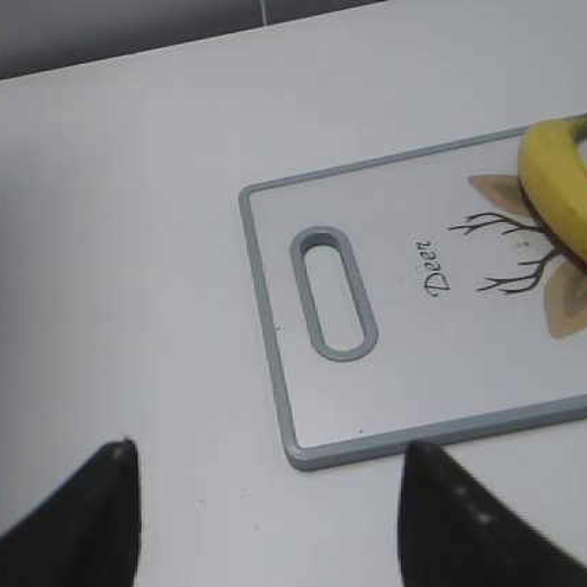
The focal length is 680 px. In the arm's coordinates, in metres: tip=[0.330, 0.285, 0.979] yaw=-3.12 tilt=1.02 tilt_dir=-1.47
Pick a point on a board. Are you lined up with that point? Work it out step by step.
Board: at (432, 389)
Where the gripper would land if lowered vertically: below the image
Offset right in the image ≈ 0.067 m
Offset up in the image ≈ 0.138 m
Image right, in the arm's axes = (cos(yaw), sin(yaw)) = (cos(-3.12), sin(-3.12)) = (-1.000, -0.022)
Image up, in the arm's axes = (-sin(yaw), cos(yaw)) = (0.022, -1.000)
Move = offset right * image right + offset up * image up = 0.067 * (-1.000, -0.022) + 0.138 * (0.022, -1.000) = (-0.064, -0.139) m
New position = tip + move = (0.330, 0.285) + (-0.064, -0.139) = (0.266, 0.146) m
Distance to move = sqrt((-0.064)^2 + (-0.139)^2) = 0.153 m
Lined up (within 0.02 m)? 0.153 >= 0.02, so no
